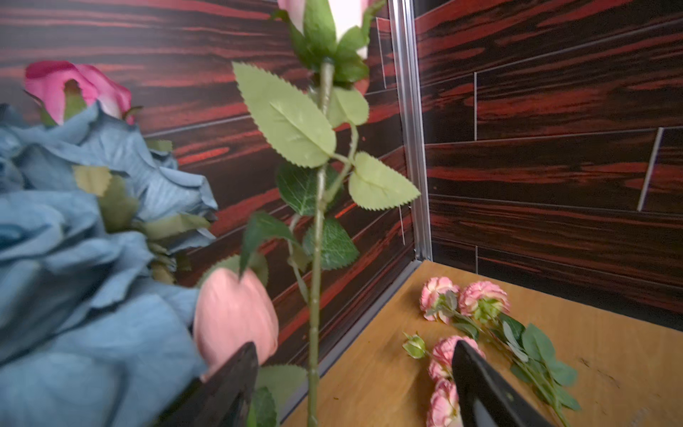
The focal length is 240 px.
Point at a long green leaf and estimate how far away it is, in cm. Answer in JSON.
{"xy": [290, 120], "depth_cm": 10.4}
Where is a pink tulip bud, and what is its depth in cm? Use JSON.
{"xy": [236, 317], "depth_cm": 9.1}
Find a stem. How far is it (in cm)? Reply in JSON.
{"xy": [326, 67], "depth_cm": 12.6}
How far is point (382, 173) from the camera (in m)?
0.13
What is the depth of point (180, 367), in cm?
7.5
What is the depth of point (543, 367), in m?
0.31
